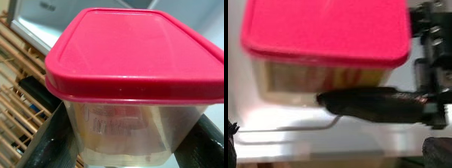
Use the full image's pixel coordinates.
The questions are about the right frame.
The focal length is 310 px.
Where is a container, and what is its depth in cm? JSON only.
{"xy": [325, 19], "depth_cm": 17.2}
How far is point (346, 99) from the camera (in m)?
0.193
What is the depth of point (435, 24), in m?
0.176
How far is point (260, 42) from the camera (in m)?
0.170
